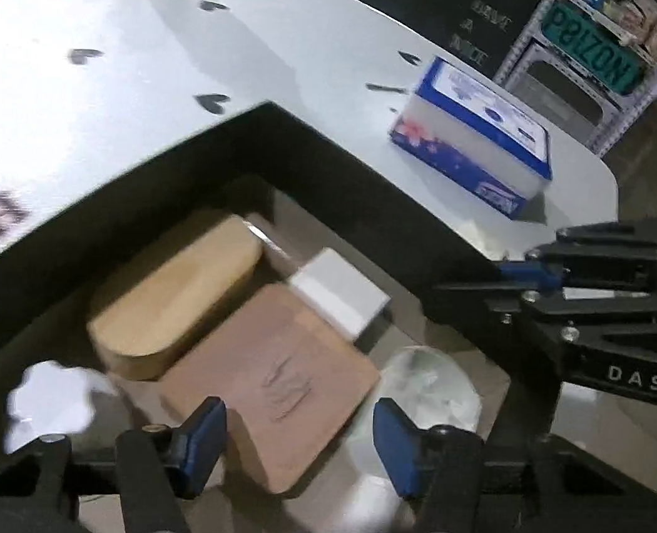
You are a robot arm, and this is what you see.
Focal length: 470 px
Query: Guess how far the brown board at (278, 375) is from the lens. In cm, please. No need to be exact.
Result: 18 centimeters
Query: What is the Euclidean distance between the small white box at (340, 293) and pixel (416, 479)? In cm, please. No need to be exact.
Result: 12 centimeters
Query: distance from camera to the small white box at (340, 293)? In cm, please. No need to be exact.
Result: 21 centimeters
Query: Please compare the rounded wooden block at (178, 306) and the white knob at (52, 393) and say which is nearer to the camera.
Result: the white knob
